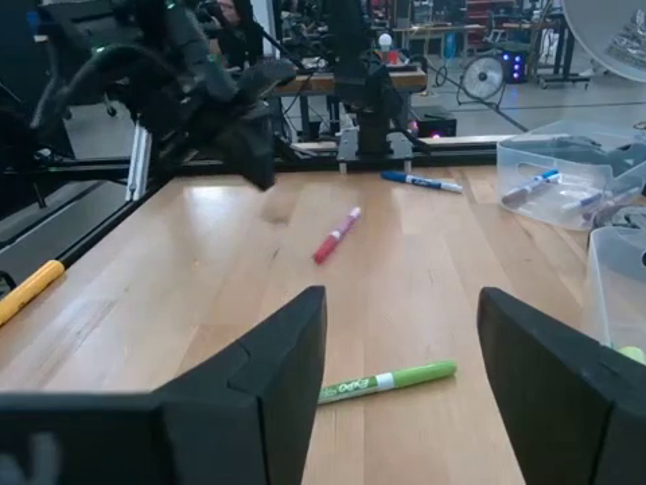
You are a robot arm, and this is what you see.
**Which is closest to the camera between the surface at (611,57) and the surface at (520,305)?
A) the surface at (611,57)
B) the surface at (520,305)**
B) the surface at (520,305)

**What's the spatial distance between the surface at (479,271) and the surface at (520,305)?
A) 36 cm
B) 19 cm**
A) 36 cm

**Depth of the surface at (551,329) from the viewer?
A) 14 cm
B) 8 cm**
B) 8 cm

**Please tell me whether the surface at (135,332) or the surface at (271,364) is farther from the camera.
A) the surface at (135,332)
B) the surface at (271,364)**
A) the surface at (135,332)

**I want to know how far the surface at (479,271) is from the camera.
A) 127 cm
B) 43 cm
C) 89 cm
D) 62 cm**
B) 43 cm

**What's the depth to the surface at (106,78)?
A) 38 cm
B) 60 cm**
A) 38 cm

